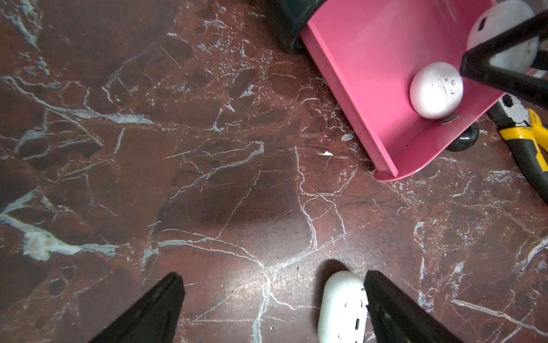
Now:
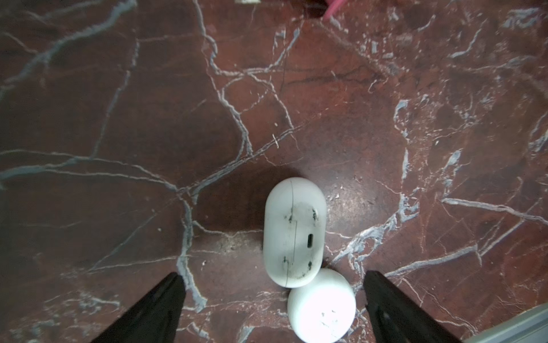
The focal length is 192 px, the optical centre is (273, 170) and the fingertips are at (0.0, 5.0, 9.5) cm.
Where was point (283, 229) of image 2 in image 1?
[339, 312]
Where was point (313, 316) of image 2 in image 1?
out of view
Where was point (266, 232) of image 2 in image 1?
[324, 311]
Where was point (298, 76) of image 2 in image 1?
[351, 200]
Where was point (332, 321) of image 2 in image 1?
out of view
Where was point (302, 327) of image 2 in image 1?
out of view
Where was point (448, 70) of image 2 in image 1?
[450, 205]
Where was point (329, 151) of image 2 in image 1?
[368, 253]
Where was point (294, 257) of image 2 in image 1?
[345, 335]
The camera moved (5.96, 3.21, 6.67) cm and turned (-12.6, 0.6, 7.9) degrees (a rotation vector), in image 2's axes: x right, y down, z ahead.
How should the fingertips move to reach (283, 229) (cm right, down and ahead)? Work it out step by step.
Match in image 1: (339, 312)
Lens distortion: small
Corrected for the turn = (339, 312) rotated by (12.6, -0.6, -7.9) degrees = (343, 246)
Disparity in x = 343 − 283 = 60 px
Pixels from centre = 343 − 273 = 70 px
Depth = (focal length × move right − pixels from centre × move ahead) / disparity = (192 × 5.96 − 70 × 6.67) / 60 = (1144.32 − 466.9) / 60 = 677.42 / 60 = 11.3 cm
Right of the camera ≈ 0.6 cm
Down from the camera ≈ 3.2 cm
From the fingertips = (right, down, depth) − fingertips = (0.6, 3.2, 11.3) − (0.0, 5.0, 9.5) = (0.6, -1.8, 1.8) cm
Between the fingers? no
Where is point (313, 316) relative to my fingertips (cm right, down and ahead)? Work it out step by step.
Match in image 1: out of view, so can't triangulate
Depth by eye ≈ 12.8 cm
Right of the camera ≈ 2.7 cm
Down from the camera ≈ 9.1 cm
From the fingertips = (right, down, depth) − fingertips = (2.7, 9.1, 12.8) − (0.0, 5.0, 9.5) = (2.7, 4.1, 3.3) cm
Between the fingers? no
